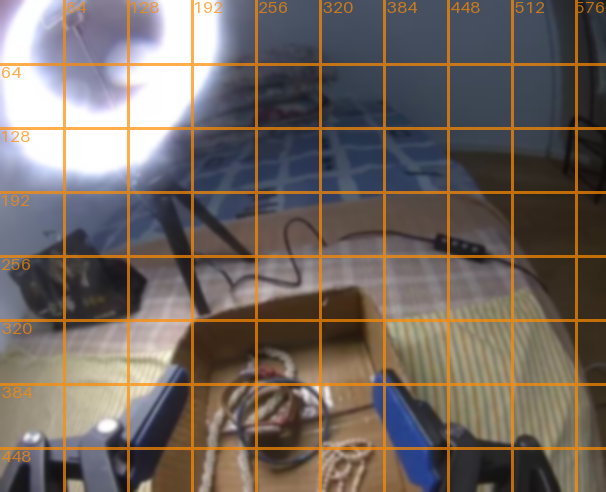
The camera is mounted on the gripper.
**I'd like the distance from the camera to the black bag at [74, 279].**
32.2 cm

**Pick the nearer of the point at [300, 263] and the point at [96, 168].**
the point at [96, 168]

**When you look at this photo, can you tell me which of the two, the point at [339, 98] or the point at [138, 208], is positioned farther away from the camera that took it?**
the point at [339, 98]

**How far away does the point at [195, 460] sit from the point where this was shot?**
16.9 cm

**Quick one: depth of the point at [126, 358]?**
28.4 cm

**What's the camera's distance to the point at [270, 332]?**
25.2 cm

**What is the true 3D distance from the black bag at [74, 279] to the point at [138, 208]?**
48.5 cm

